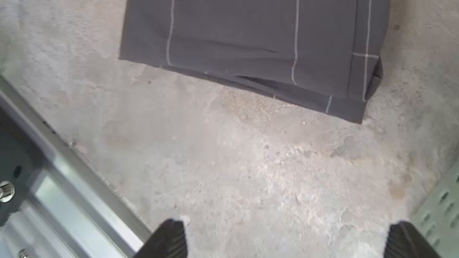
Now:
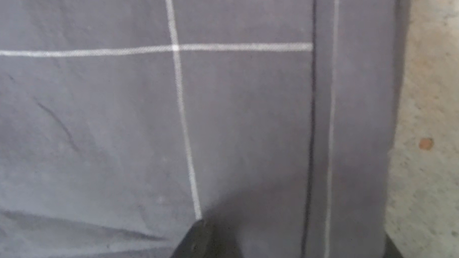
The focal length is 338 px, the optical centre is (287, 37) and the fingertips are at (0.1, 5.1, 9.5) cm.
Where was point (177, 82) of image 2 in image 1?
out of view
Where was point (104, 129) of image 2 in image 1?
[259, 0]
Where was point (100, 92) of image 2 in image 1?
out of view
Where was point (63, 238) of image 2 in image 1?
[233, 50]
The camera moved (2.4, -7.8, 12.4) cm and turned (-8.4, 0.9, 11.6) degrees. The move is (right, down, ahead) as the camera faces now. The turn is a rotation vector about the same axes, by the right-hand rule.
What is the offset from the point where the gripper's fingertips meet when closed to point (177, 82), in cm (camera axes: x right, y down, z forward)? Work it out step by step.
Match in image 1: out of view, so can't triangulate
Depth by eye ~ 9.3 cm
Right of the camera = (x - centre x) * depth / focal length = (177 - 287) * 9.3 / 338 = -3.0 cm
Down from the camera = (y - centre y) * depth / focal length = (82 - 37) * 9.3 / 338 = 1.2 cm
From the fingertips = (right, down, depth) - fingertips = (-3.0, 1.2, 9.3) - (0.1, 5.1, 9.5) = (-3.1, -3.9, -0.2) cm
If I closed now, would that point be between the fingertips? no
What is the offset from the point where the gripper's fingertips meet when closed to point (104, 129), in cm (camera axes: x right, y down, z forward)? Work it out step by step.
Match in image 1: (259, 0)
Lens distortion: small
Without the rotation = (259, 0) rotated by (8.4, -0.9, -11.6) degrees = (241, -44)
Disparity in y = -44 - 129 = -173 px
Pixels from centre = -44 - 37 = -81 px
Depth = (focal length * move down - pixels from centre * move ahead) / disparity = (338 * (-7.8) - (-81) * 12.4) / (-173) = (-2636.4 - (-1004.4)) / (-173) = -1632 / (-173) = 9.4 cm
Right of the camera ~ -5.1 cm
Down from the camera ~ 2.4 cm
From the fingertips = (right, down, depth) - fingertips = (-5.1, 2.4, 9.4) - (0.1, 5.1, 9.5) = (-5.2, -2.7, -0.1) cm
If I closed now, would that point be between the fingertips? no
